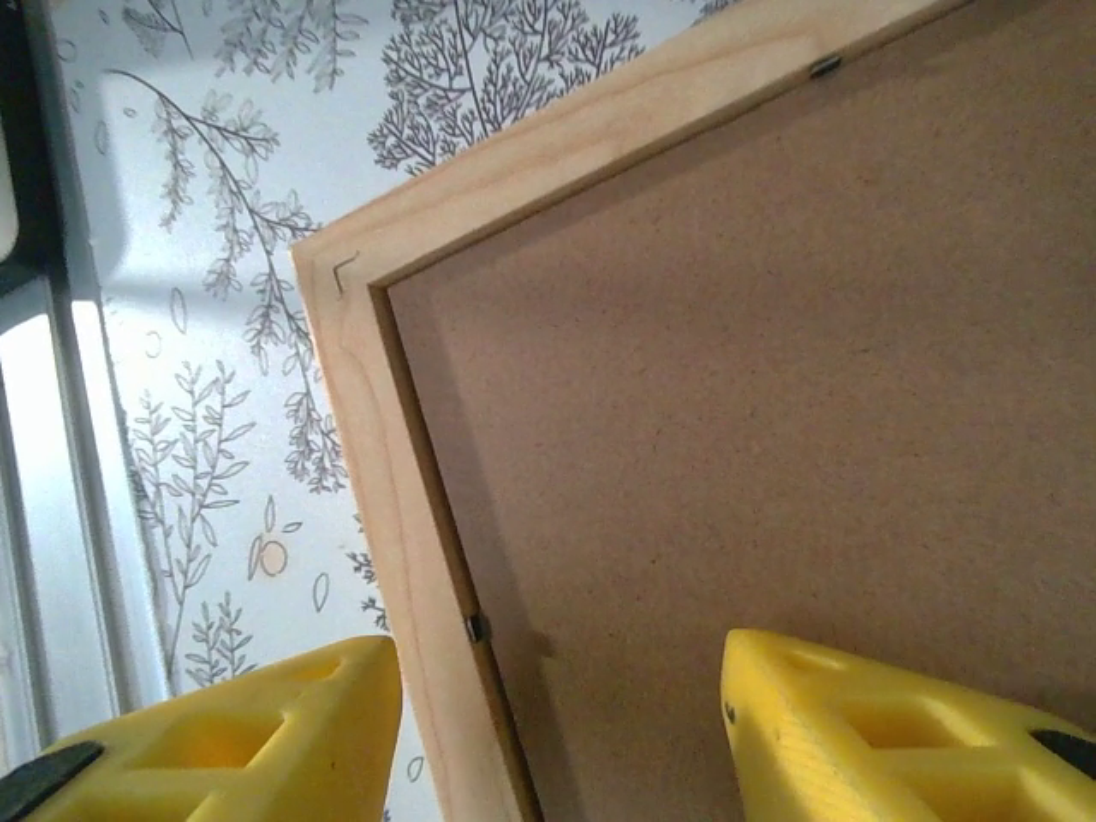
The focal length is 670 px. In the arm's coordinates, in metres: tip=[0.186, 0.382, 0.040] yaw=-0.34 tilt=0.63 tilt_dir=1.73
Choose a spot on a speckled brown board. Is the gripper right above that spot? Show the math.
Speckled brown board: at (766, 384)
Going straight down, the gripper lands at: (598, 634)
Error right in the image ~ 0.029 m
Error up in the image ~ 0.040 m
Image right, in the arm's axes = (cos(yaw), sin(yaw)) = (cos(-0.34), sin(-0.34)) = (0.943, -0.333)
Image up, in the arm's axes = (-sin(yaw), cos(yaw)) = (0.333, 0.943)
Move = error right * image right + error up * image up = 0.029 * (0.943, -0.333) + 0.040 * (0.333, 0.943) = (0.041, 0.028) m
Target = tip + move = (0.186, 0.382) + (0.041, 0.028) = (0.227, 0.410) m
Length of the move = sqrt(0.041**2 + 0.028**2) = 0.050 m
Lined up (within 0.02 m)? 0.050 >= 0.02, so no
